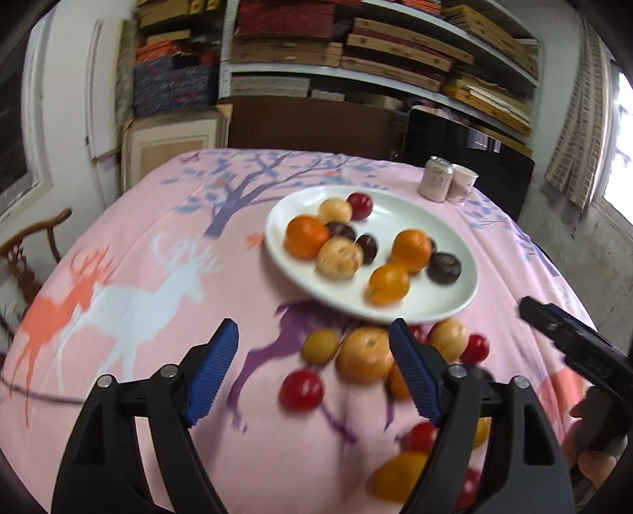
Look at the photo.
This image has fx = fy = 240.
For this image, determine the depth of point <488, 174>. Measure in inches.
I'd estimate 42.1 in.

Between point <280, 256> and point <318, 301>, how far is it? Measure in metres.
I get 0.056 m.

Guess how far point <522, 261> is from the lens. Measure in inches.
Close to 12.3 in.

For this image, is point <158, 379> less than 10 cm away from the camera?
yes

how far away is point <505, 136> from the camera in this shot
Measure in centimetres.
The camera is 101.7 cm from point <505, 136>.

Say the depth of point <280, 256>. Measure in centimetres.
Depth: 21.6 cm.

